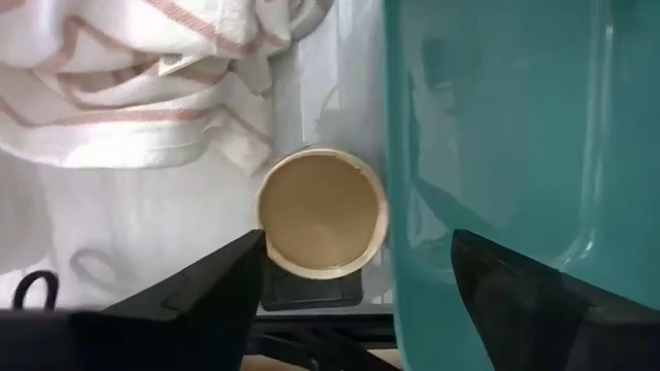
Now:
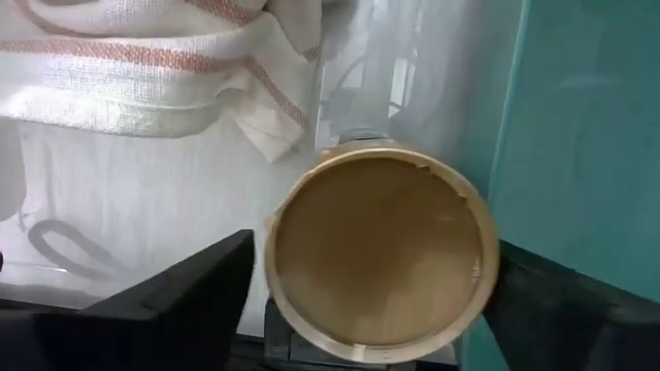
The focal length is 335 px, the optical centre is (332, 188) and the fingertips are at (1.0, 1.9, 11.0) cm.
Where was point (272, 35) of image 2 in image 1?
[235, 86]
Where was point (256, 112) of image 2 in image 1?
[233, 141]
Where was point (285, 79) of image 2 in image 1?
[250, 114]
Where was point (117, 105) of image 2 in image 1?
[138, 150]
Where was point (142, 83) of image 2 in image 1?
[154, 133]
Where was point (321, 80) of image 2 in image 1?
[278, 111]
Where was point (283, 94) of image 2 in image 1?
[251, 124]
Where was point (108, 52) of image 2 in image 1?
[130, 116]
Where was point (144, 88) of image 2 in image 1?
[156, 136]
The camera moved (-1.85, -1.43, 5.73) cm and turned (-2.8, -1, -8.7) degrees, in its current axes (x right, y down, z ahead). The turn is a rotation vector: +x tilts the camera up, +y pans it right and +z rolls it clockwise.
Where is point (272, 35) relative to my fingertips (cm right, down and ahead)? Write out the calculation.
In image 1: (235, 86)
Lens distortion: small
Corrected for the turn = (235, 86) rotated by (2.8, 1, 8.7) degrees = (258, 55)
Parallax in y = 55 - 35 = 20 px
Pixels from centre = 55 - 188 = -133 px
Depth = (focal length × move down - pixels from centre × move ahead) / parallax = (335 × (-1.43) - (-133) × 5.73) / 20 = (-479.05 - (-762.09)) / 20 = 283.04 / 20 = 14.2 cm
Right of the camera = (x - centre x) × depth / focal length = (272 - 332) × 14.2 / 335 = -2.5 cm
Down from the camera = (y - centre y) × depth / focal length = (35 - 188) × 14.2 / 335 = -6.5 cm
Offset = (right, down, depth) - fingertips = (-2.5, -6.5, 14.2) - (1.0, 1.9, 11.0) = (-3.5, -8.4, 3.2) cm
Between the fingers? no
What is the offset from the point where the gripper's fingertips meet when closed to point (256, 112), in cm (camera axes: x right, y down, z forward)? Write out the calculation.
In image 1: (233, 141)
Lens distortion: small
Corrected for the turn = (233, 141) rotated by (2.8, 1, 8.7) degrees = (248, 110)
Parallax in x = 248 - 256 = -8 px, too small to triangulate
Depth ≈ 16.5 cm
Right of the camera = (x - centre x) × depth / focal length = (256 - 332) × 16.5 / 335 = -3.7 cm
Down from the camera = (y - centre y) × depth / focal length = (112 - 188) × 16.5 / 335 = -3.7 cm
Offset = (right, down, depth) - fingertips = (-3.7, -3.7, 16.5) - (1.0, 1.9, 11.0) = (-4.7, -5.6, 5.5) cm
Between the fingers? no
